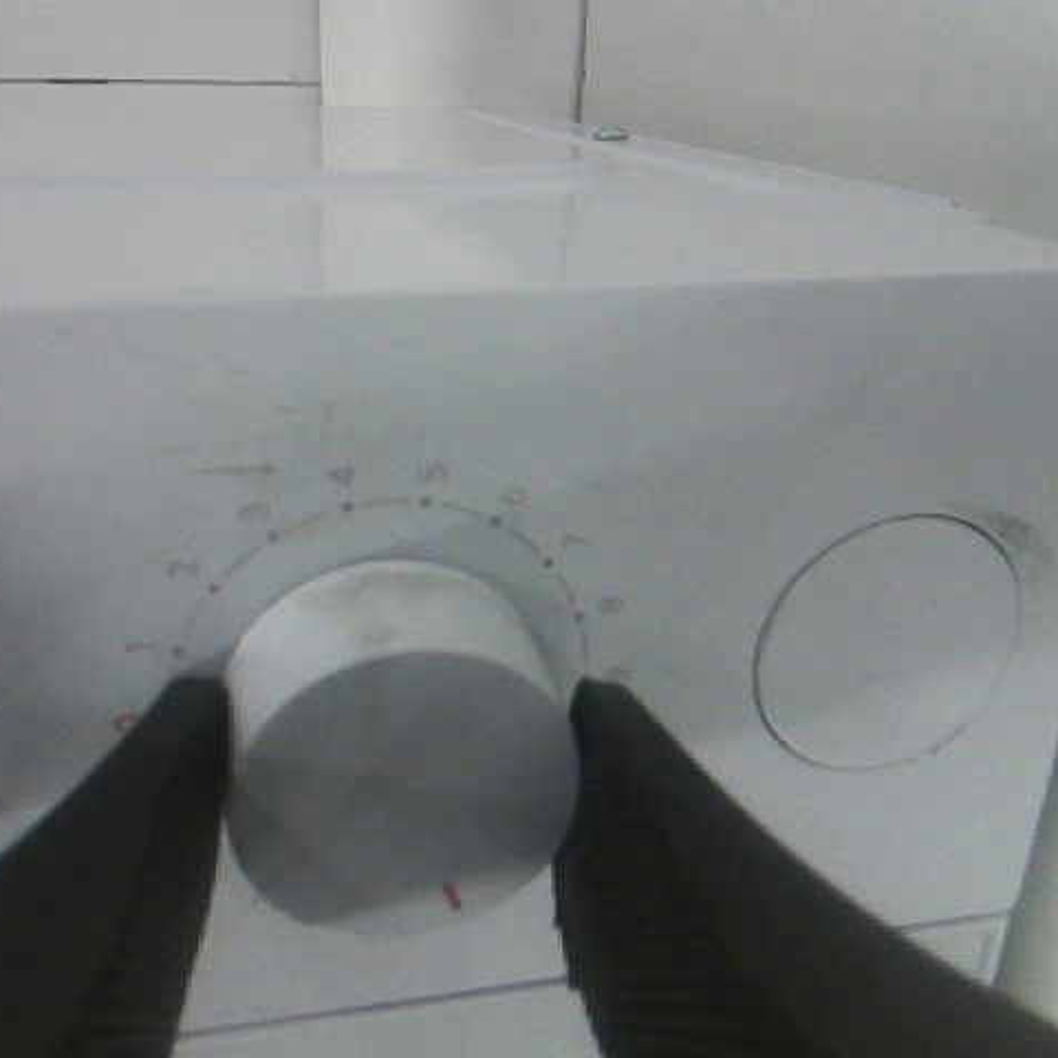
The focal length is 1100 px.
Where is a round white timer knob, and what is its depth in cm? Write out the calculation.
Pixel: (402, 799)
Endpoints: (399, 560), (405, 930)
Span in the image = sqrt((405 - 399)**2 + (930 - 560)**2) = 370 px
Actual span ~ 3.8 cm
Distance from the camera = focal length * actual span / span in the image = 1100 * 3.8 / 370 = 11.3 cm
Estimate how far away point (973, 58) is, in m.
0.178
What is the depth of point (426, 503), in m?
0.115
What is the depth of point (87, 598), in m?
0.114
